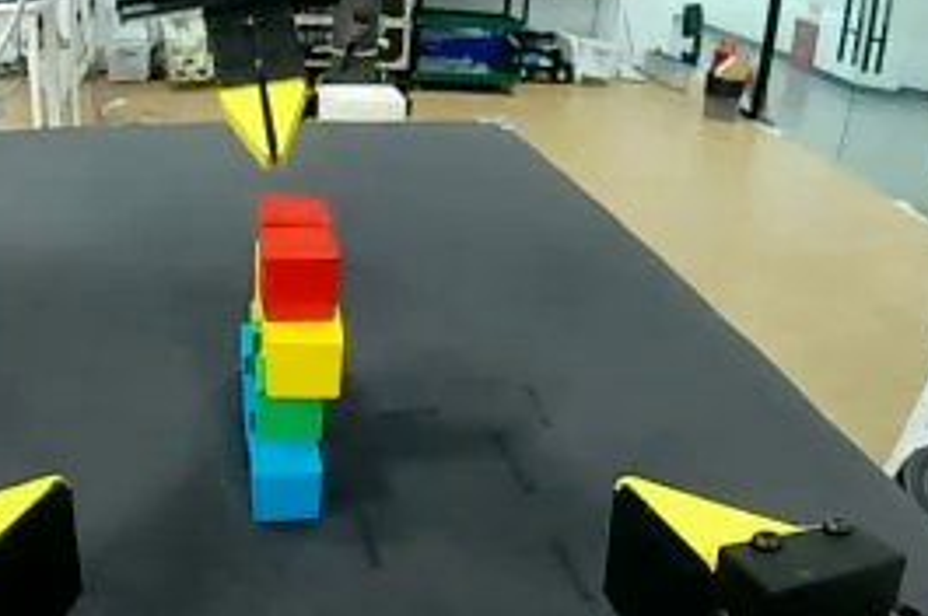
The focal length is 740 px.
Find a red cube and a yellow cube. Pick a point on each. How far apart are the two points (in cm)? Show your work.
Red cube: pixel (295, 253), depth: about 29.7 cm
Yellow cube: pixel (302, 351), depth: about 29.4 cm
Offset across the image: about 3.9 cm
Depth offset = 29.7 - 29.4 = 0.3 cm
Straight-line distance = sqrt(offset across the image^2 + depth offset^2) = sqrt(3.9^2 + 0.3^2) = 3.9 cm
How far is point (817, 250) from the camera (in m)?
2.471
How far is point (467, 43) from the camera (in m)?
4.232
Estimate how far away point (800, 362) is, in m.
1.786
